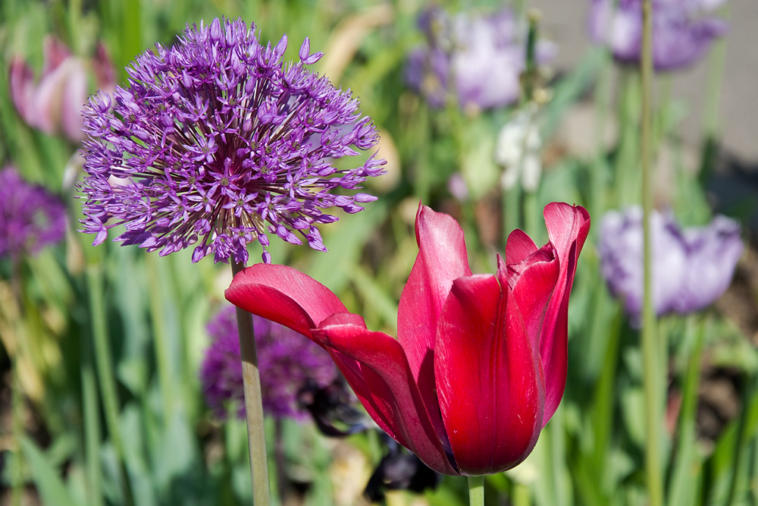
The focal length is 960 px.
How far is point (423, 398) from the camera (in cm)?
24.7
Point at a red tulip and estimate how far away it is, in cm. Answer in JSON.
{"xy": [447, 342], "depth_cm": 23.5}
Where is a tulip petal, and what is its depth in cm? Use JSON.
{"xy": [429, 297], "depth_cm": 25.9}
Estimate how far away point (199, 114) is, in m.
0.241
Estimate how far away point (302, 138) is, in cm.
24.9
